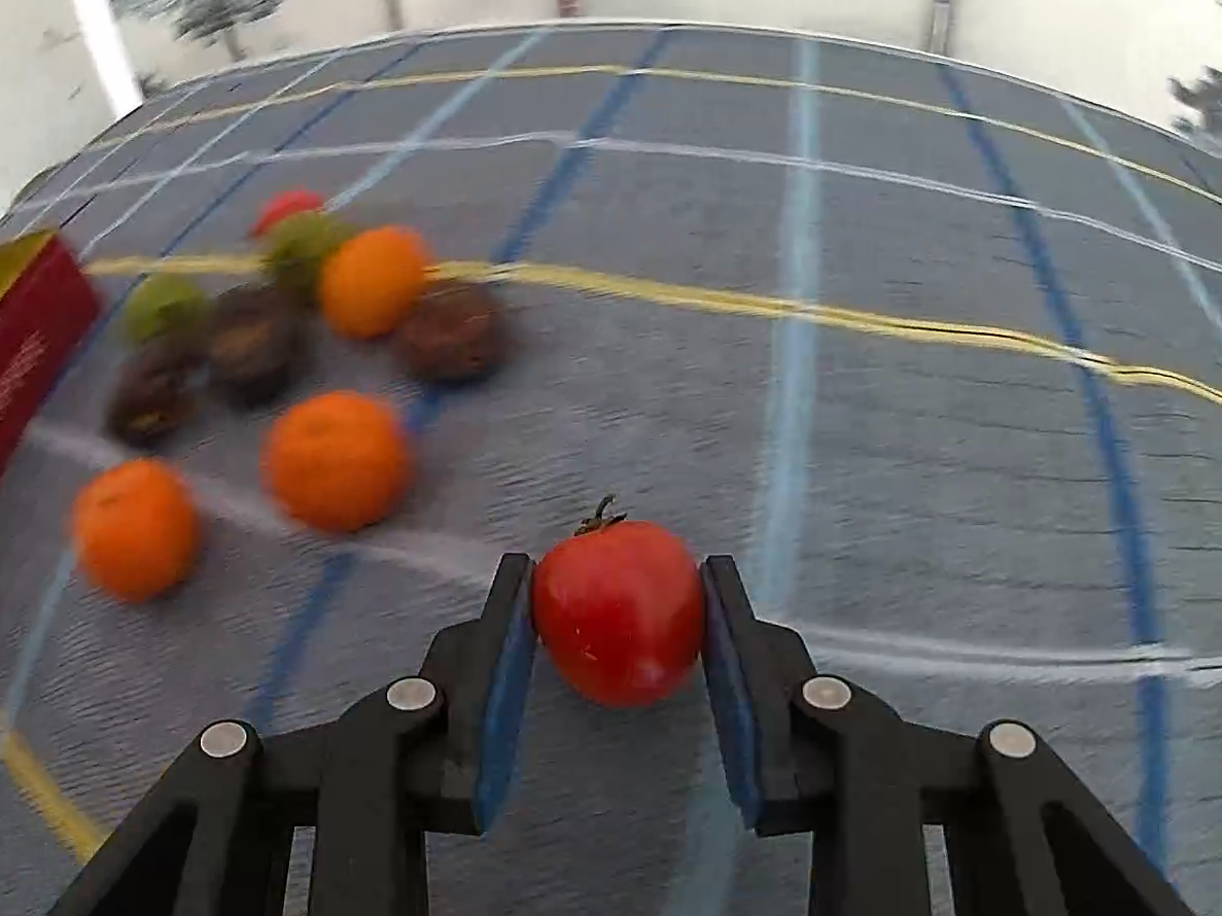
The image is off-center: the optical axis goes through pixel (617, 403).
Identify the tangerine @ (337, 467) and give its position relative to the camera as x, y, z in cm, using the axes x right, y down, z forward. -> -6.5, 1.3, 13.8
